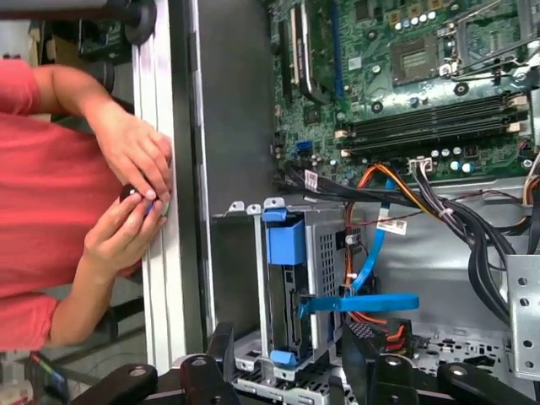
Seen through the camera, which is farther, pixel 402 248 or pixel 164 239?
pixel 164 239

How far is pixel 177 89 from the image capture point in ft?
0.89

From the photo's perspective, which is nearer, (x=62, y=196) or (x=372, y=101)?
(x=372, y=101)

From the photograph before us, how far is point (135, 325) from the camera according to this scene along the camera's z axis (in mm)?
1492

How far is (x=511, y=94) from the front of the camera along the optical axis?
10.70 inches

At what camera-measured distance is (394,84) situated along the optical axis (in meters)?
0.33

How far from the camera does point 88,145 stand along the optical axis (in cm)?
71.4

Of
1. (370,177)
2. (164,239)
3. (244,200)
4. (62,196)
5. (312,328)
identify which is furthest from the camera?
(62,196)

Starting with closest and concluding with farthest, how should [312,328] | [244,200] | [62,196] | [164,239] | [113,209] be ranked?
1. [312,328]
2. [244,200]
3. [113,209]
4. [164,239]
5. [62,196]

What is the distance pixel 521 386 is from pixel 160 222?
0.47 metres

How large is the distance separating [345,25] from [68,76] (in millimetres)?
559

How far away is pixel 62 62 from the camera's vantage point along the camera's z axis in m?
1.89

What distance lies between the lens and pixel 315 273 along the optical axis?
247mm

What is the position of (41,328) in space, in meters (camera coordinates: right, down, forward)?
(-0.428, 0.232, 0.627)

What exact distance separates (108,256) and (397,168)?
426 mm

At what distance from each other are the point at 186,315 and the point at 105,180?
55.0 centimetres

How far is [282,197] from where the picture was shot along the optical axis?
0.41 meters

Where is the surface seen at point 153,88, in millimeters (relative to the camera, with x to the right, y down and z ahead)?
(-189, -196, 552)

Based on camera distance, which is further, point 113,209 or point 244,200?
point 113,209

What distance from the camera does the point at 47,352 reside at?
3.562ft

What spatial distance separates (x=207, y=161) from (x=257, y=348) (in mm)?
161

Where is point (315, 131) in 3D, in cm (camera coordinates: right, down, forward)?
(5.4, -8.4, 37.7)

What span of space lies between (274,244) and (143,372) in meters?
0.15
